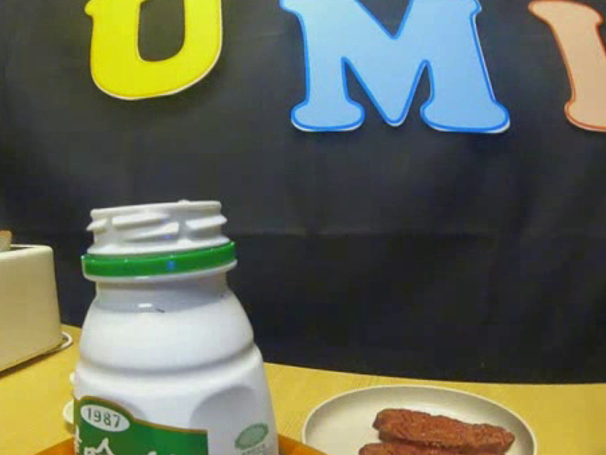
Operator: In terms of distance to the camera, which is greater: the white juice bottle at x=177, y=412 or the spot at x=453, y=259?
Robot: the spot at x=453, y=259
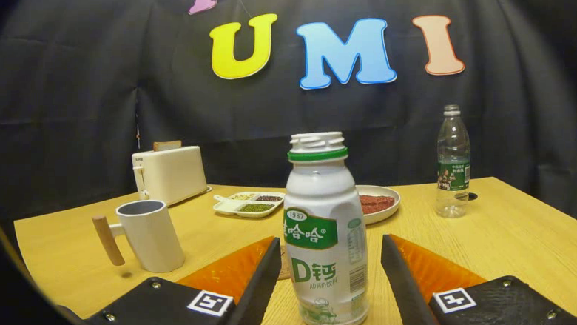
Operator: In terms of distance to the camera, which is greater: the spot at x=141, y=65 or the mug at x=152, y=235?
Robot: the spot at x=141, y=65
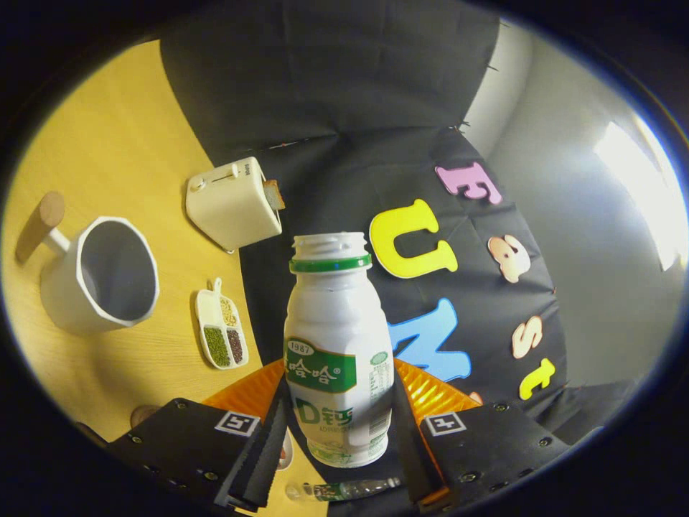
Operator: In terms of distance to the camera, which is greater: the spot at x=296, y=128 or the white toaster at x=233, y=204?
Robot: the spot at x=296, y=128
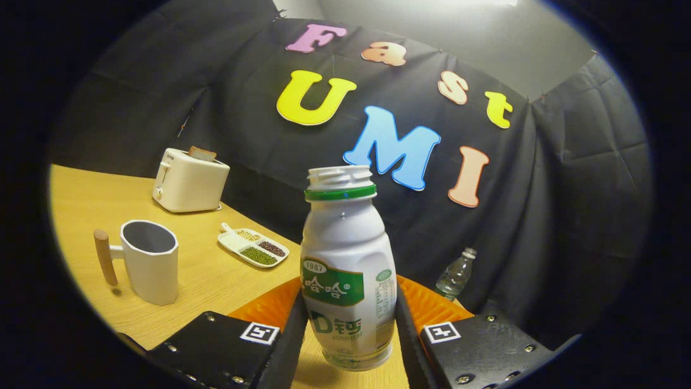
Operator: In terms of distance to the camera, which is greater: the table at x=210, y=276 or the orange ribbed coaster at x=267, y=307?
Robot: the table
